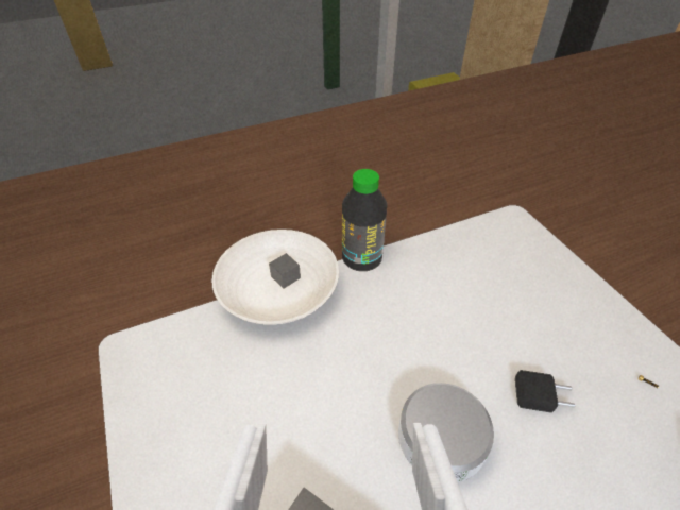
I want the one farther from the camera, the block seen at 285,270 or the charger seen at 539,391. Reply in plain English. It's the block.
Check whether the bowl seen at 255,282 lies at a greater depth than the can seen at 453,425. yes
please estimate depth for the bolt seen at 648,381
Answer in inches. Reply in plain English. About 19 inches from the camera.
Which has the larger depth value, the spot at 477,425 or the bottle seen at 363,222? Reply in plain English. It would be the bottle seen at 363,222.
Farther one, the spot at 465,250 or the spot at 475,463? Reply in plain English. the spot at 465,250
